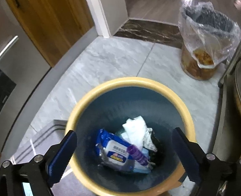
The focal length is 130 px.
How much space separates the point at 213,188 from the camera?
4.0cm

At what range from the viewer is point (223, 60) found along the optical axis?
13.94 inches

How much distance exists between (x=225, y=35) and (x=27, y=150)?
714mm

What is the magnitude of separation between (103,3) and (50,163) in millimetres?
852

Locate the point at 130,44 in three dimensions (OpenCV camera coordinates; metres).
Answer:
(0.058, -0.333, 0.769)

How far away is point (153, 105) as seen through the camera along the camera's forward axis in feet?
1.068

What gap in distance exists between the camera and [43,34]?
516mm

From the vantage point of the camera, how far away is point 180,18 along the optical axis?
405mm

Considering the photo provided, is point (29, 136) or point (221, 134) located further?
point (29, 136)

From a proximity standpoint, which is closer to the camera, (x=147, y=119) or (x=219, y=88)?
(x=147, y=119)

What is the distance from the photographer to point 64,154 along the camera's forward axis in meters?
0.084

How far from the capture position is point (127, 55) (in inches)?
28.39

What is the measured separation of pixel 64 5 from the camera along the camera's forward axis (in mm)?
536

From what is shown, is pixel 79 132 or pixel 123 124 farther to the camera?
pixel 123 124

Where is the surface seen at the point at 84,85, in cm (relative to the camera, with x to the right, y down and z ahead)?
(-19.1, -6.4, 67.3)

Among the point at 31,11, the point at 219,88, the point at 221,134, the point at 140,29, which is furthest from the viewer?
the point at 140,29

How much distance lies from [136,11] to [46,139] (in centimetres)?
124.4

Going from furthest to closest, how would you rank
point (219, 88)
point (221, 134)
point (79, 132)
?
1. point (219, 88)
2. point (221, 134)
3. point (79, 132)

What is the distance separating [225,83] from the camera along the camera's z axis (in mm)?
410

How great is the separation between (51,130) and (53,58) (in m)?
0.489

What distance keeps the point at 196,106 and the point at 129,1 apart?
1.360 meters

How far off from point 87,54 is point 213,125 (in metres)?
0.808

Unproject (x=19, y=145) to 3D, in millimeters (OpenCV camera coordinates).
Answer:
(-610, 282, 566)
